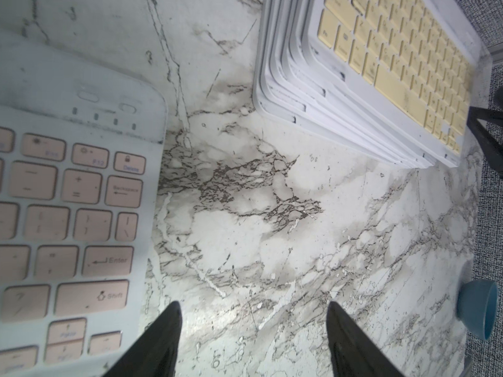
left shift needed to align gripper with the lone pink keypad near column 39, row 212? Reply YES or NO. YES
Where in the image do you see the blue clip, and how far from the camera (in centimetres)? I don't see the blue clip anywhere in the frame.
